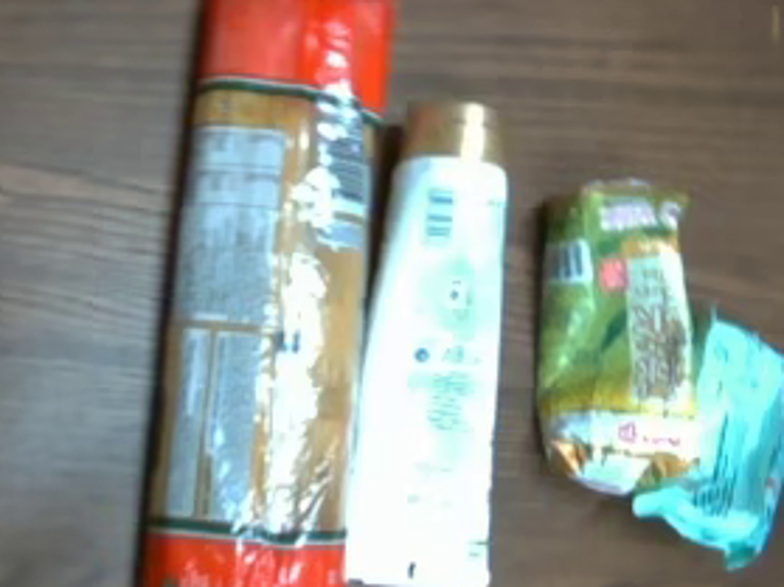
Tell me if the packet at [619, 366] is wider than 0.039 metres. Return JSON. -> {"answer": true}
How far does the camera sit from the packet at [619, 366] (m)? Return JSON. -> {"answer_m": 0.419}
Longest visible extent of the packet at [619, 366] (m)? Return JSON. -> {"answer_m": 0.141}
